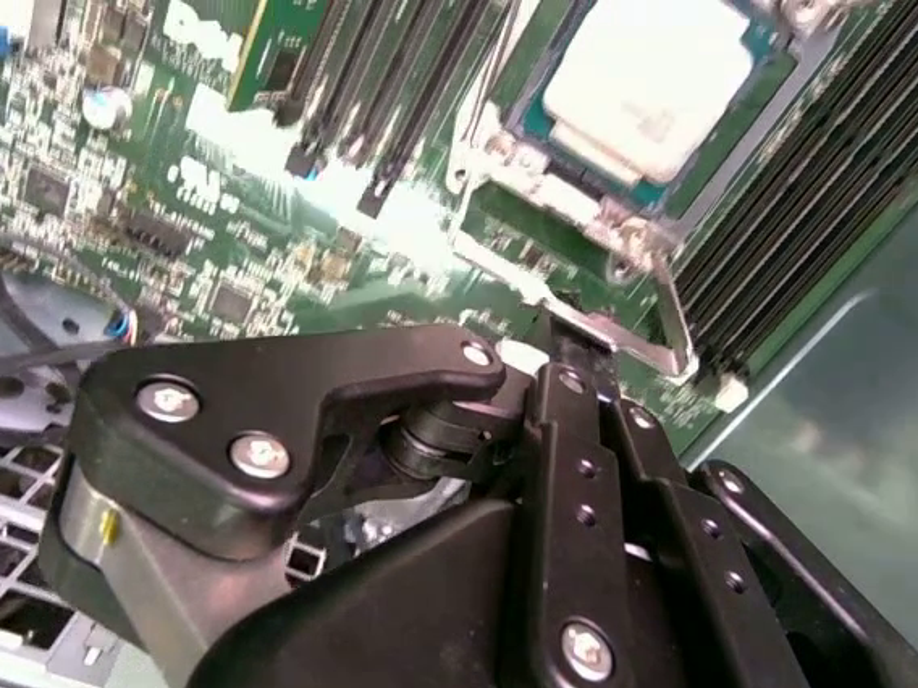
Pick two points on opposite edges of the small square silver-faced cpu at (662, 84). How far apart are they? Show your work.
Actual size ~ 4.3 cm
Endpoints: (577, 33), (719, 118)
Apparent size = sqrt((719 - 577)**2 + (118 - 33)**2) = 165 px
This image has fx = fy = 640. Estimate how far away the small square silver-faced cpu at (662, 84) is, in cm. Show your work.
Distance = focal length * actual size / apparent size = 640 * 4.3 / 165 = 16.7 cm
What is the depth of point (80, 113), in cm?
17.4
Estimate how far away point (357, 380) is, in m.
0.09
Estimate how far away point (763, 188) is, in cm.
18.4
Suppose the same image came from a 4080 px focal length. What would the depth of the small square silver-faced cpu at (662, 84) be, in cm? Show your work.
Distance = focal length * actual size / apparent size = 4080 * 4.3 / 165 = 106.3 cm
